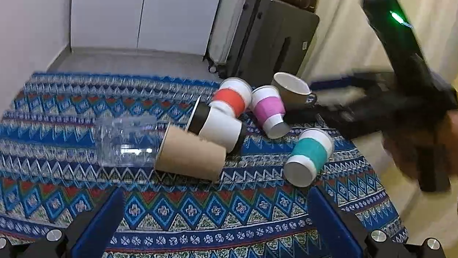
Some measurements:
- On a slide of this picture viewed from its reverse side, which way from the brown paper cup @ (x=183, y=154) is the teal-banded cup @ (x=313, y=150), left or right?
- Left
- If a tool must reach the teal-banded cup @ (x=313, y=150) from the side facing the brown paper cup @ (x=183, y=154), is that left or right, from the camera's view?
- Left
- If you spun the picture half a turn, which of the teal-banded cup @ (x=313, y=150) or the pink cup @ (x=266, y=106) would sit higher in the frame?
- The teal-banded cup
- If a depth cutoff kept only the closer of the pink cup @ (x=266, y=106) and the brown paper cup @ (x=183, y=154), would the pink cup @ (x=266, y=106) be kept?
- No
